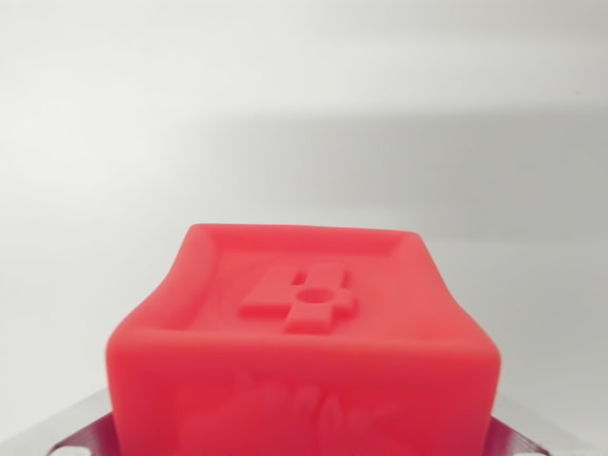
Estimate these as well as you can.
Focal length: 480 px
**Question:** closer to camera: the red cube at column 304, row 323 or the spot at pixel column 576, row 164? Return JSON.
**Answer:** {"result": "red cube at column 304, row 323"}

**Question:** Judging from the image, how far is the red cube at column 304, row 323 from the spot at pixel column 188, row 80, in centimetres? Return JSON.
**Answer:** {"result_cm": 17.2}

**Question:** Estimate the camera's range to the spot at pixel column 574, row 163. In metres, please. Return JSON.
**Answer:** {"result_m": 0.228}

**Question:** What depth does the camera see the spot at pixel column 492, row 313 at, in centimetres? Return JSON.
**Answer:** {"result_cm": 24.9}

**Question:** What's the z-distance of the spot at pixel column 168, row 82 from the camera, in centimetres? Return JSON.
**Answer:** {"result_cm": 21.8}

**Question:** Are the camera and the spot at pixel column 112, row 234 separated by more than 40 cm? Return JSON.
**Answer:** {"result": false}

